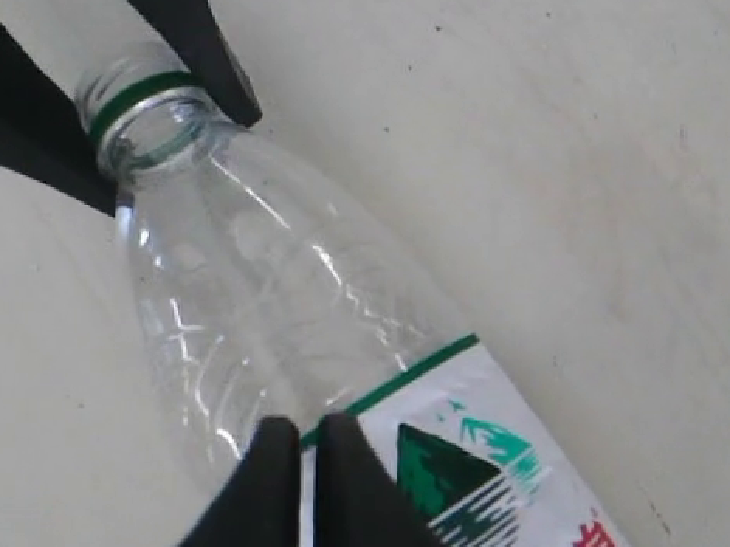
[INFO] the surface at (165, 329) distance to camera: 16.0 cm
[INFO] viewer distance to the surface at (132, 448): 20.6 cm
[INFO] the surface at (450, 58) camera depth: 19.9 cm
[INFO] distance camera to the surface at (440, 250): 19.3 cm
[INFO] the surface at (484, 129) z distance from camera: 19.4 cm
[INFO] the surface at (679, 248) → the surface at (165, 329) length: 11.7 cm
